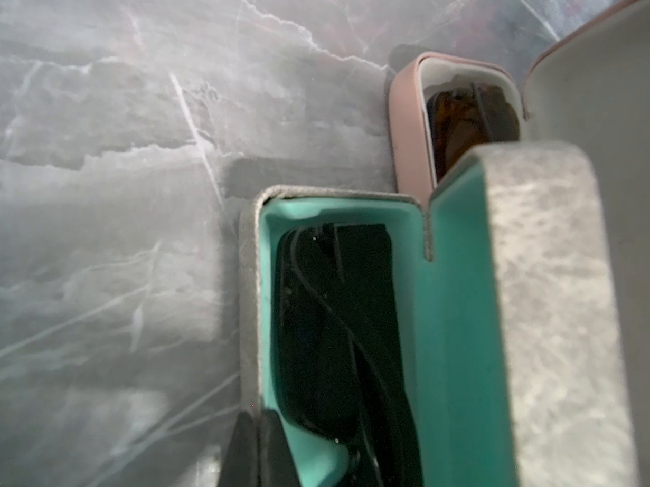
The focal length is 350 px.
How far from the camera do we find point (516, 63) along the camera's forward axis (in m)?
0.200

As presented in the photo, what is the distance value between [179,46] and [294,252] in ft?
0.228

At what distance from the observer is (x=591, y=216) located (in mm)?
72

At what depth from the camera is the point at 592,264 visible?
0.071m

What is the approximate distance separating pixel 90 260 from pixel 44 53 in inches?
2.11

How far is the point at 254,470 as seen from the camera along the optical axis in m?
0.073

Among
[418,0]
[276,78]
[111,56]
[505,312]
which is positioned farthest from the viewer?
[418,0]

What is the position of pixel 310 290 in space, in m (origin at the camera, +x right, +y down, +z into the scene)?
(-0.005, 0.013, 0.106)

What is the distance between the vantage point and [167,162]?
98mm

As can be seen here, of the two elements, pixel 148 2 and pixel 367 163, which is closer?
pixel 148 2

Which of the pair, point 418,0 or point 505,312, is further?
point 418,0

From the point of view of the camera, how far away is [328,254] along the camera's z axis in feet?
0.360

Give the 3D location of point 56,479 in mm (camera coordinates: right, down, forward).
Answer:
(-65, 54, 79)

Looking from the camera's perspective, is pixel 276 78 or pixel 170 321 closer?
pixel 170 321

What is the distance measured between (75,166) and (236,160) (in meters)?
0.046

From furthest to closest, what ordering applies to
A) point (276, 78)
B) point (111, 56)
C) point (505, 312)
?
point (276, 78) > point (111, 56) > point (505, 312)

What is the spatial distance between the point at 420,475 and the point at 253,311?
0.216ft

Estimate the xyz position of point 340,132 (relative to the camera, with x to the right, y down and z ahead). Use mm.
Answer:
(5, -39, 133)

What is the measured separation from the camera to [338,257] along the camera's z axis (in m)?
0.111

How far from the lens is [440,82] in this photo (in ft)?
0.480

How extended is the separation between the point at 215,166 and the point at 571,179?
87mm

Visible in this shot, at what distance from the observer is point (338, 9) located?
137mm

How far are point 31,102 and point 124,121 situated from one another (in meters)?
0.023
